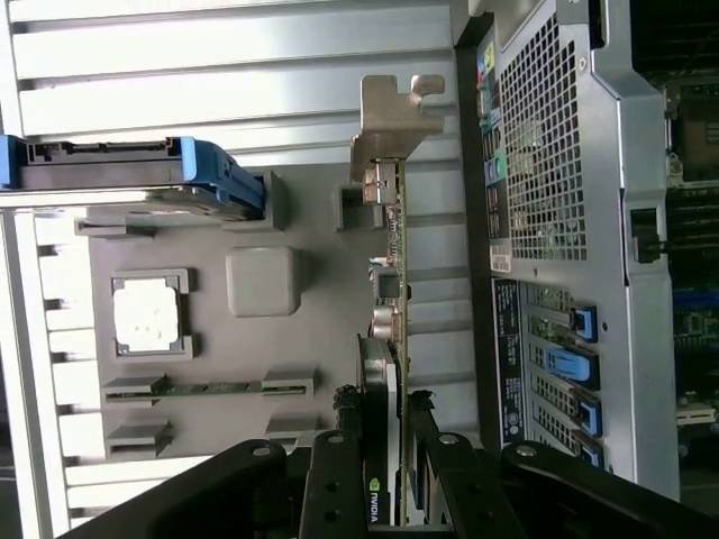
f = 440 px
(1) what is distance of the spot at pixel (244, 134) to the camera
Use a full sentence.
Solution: The distance from the camera to the spot at pixel (244, 134) comes out to 322 millimetres.
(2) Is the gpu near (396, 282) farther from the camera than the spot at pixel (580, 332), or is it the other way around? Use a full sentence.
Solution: Comparing how far the gpu near (396, 282) and the spot at pixel (580, 332) are from the camera, the farther is the spot at pixel (580, 332).
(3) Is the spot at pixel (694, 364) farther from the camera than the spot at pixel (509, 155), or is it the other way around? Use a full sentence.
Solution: Between the spot at pixel (509, 155) and the spot at pixel (694, 364), the one that lies farther from the camera is the spot at pixel (694, 364).
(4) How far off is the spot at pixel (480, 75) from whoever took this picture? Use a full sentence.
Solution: Measured from the camera, the spot at pixel (480, 75) is 298 millimetres away.
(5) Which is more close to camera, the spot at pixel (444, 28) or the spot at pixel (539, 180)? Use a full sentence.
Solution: Weighing the spot at pixel (444, 28) against the spot at pixel (539, 180) for camera distance, the nearer is the spot at pixel (539, 180).
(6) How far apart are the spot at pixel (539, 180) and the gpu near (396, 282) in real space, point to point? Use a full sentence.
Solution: The distance separating the spot at pixel (539, 180) and the gpu near (396, 282) is roughly 118 millimetres.
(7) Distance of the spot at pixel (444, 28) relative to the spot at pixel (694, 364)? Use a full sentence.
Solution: Measured in 3D, the distance from the spot at pixel (694, 364) to the spot at pixel (444, 28) is 303 millimetres.
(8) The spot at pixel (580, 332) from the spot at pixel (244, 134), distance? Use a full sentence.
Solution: The Euclidean distance from the spot at pixel (580, 332) to the spot at pixel (244, 134) measures 256 millimetres.
